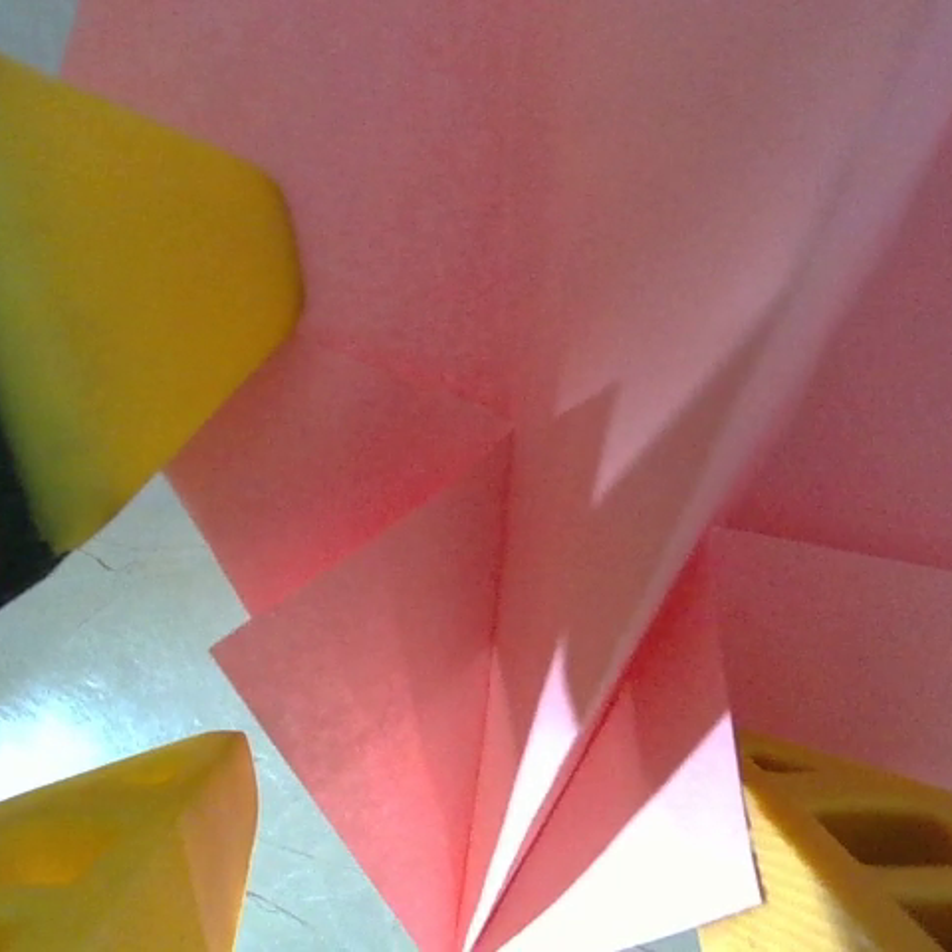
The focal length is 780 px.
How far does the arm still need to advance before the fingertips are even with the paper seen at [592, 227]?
Roughly 2.5 centimetres ahead of the tips.
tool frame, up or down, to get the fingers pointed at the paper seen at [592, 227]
It's up in the gripper's frame.
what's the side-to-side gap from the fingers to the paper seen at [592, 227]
Just about 1.5 centimetres right.
